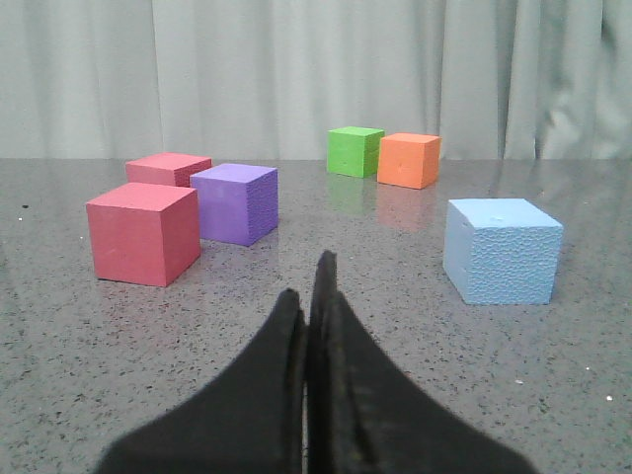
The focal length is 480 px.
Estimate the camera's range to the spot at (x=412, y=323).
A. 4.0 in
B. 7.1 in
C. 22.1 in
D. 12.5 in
D
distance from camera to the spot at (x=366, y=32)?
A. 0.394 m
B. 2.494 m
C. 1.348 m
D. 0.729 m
D
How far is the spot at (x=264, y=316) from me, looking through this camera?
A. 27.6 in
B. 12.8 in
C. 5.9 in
B
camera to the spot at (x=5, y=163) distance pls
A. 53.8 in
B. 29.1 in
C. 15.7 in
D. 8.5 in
B
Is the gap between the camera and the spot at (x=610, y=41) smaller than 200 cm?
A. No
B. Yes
B
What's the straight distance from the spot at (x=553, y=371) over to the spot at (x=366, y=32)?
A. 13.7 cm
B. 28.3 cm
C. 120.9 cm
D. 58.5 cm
D
